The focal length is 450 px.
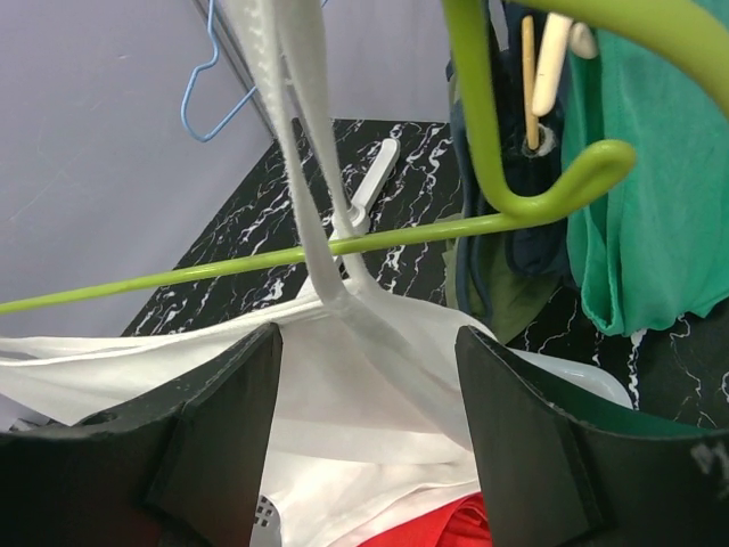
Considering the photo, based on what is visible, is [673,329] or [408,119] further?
[408,119]

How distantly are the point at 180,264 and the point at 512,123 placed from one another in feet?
2.24

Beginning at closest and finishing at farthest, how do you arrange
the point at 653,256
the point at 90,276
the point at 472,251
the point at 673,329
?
the point at 653,256 < the point at 472,251 < the point at 673,329 < the point at 90,276

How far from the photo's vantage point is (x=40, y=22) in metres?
0.61

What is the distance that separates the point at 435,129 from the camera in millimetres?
802

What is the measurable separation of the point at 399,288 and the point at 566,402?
535mm

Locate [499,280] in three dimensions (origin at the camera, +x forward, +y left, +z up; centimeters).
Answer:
(51.1, -14.9, -0.3)

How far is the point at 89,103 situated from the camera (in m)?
0.68

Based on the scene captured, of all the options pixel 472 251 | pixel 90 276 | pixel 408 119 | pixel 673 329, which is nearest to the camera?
pixel 472 251

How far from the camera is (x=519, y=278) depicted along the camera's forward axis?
1.703ft

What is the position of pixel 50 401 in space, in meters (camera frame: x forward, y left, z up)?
(0.226, 0.163, -0.063)

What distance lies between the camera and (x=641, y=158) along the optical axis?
26.7 centimetres

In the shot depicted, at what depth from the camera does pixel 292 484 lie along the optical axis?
0.40 metres

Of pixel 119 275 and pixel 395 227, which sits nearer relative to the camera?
pixel 395 227

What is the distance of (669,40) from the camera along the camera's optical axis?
63 millimetres

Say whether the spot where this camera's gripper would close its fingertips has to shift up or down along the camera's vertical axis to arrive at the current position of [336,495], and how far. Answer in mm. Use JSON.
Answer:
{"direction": "down", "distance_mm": 159}

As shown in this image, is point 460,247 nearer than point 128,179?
Yes

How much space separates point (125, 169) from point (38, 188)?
13.7cm

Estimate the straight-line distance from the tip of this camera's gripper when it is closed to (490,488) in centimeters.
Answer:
6.2

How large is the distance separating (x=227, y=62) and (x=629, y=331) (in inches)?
33.09

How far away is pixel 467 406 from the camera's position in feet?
0.42

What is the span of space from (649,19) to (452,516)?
0.36m

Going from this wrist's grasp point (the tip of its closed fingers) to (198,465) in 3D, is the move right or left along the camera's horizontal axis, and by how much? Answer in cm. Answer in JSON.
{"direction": "left", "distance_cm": 2.9}

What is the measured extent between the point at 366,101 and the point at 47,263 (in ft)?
1.99

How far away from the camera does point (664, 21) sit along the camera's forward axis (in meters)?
0.06

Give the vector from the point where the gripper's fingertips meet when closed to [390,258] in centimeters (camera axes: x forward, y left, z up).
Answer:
(50.5, -3.2, 4.9)

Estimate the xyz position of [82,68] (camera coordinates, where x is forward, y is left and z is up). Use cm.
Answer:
(66.4, 43.2, 31.5)
